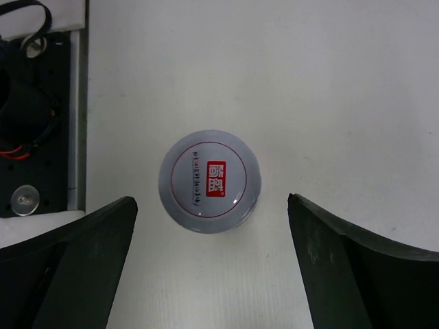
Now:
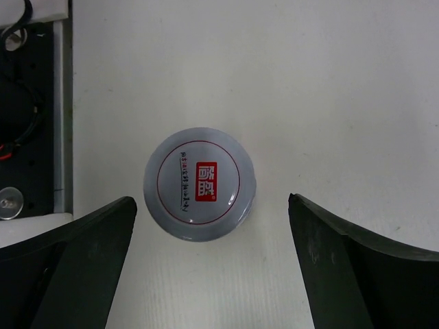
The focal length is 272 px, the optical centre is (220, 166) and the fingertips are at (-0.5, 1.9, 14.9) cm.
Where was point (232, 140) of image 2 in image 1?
[240, 142]
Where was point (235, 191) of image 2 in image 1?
[242, 188]
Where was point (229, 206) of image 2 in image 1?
[236, 202]
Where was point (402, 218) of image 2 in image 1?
[398, 219]
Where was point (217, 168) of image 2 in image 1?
[226, 167]
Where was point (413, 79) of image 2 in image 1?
[410, 88]
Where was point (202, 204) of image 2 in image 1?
[211, 199]
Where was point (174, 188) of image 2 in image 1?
[186, 184]
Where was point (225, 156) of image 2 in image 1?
[234, 157]
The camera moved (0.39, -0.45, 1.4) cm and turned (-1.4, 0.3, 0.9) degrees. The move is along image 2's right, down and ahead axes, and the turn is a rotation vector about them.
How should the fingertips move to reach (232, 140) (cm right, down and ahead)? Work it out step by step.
Match in image 1: (240, 142)
Lens distortion: small
Without the rotation = (240, 142) rotated by (1.4, -0.3, -0.9) degrees = (238, 135)
Parallax in x = 238 − 232 = 6 px, too small to triangulate
Depth by eye ≈ 14.5 cm
Right of the camera = (x − centre x) × depth ÷ focal length = (232 − 220) × 14.5 ÷ 272 = 0.6 cm
Down from the camera = (y − centre y) × depth ÷ focal length = (140 − 166) × 14.5 ÷ 272 = -1.4 cm
Offset = (right, down, depth) − fingertips = (0.6, -1.4, 14.5) − (-0.5, 1.9, 14.9) = (1.1, -3.3, -0.4) cm
If I closed now, would that point be between the fingertips? no
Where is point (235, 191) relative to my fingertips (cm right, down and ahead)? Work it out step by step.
Match in image 1: (242, 188)
Lens distortion: small
Without the rotation = (242, 188) rotated by (1.4, -0.3, -0.9) degrees = (241, 181)
Parallax in y = 181 − 191 = -10 px
Pixels from centre = 181 − 166 = 15 px
Depth = (focal length × move down − pixels from centre × move ahead) ÷ parallax = (272 × (-0.45) − 15 × 1.4) ÷ (-10) = (-122.4 − 21) ÷ (-10) = -143.4 ÷ (-10) = 14.3 cm
Right of the camera = (x − centre x) × depth ÷ focal length = (235 − 220) × 14.3 ÷ 272 = 0.8 cm
Down from the camera = (y − centre y) × depth ÷ focal length = (191 − 166) × 14.3 ÷ 272 = 1.3 cm
Offset = (right, down, depth) − fingertips = (0.8, 1.3, 14.3) − (-0.5, 1.9, 14.9) = (1.3, -0.6, -0.6) cm
If I closed now, would that point be between the fingertips? yes
